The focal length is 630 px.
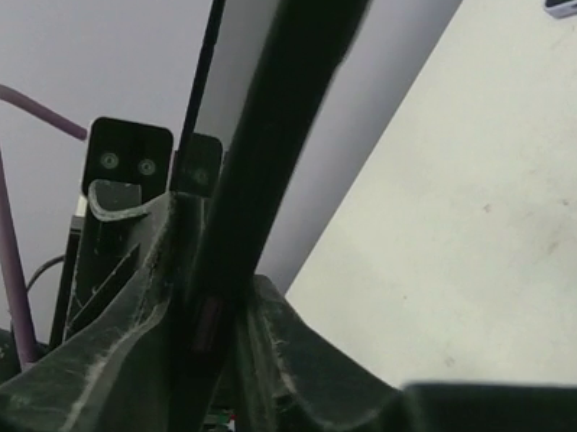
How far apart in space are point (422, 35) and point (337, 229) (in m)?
0.240

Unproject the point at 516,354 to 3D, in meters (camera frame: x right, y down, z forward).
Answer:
(0.139, 0.086, 0.407)

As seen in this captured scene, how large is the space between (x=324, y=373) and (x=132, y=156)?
0.755 ft

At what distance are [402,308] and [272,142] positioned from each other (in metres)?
0.450

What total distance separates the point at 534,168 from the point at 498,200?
0.034 meters

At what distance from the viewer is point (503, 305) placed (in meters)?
0.435

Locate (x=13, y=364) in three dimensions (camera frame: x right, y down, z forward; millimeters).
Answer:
(-132, 72, 289)

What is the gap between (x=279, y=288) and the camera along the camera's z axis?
775 millimetres

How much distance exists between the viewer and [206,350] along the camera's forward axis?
0.124m

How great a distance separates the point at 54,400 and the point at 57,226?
0.651 m

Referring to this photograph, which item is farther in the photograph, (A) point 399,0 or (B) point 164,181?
(A) point 399,0

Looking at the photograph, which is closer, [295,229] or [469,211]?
[469,211]

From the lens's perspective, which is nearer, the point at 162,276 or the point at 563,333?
the point at 162,276

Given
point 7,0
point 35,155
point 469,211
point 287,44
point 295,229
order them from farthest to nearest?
point 295,229 > point 35,155 > point 7,0 > point 469,211 > point 287,44

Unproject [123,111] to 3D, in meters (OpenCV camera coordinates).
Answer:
(-0.179, -0.113, 0.664)

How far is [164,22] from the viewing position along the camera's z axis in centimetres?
64.6

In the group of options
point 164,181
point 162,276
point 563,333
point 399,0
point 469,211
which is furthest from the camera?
point 399,0

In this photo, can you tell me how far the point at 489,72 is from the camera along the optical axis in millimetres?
574

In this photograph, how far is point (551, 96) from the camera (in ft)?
1.604

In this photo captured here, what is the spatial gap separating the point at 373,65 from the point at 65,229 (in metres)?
0.393

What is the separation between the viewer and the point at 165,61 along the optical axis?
2.162 ft

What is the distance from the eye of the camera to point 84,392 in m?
0.075

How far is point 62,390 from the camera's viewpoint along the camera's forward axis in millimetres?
74
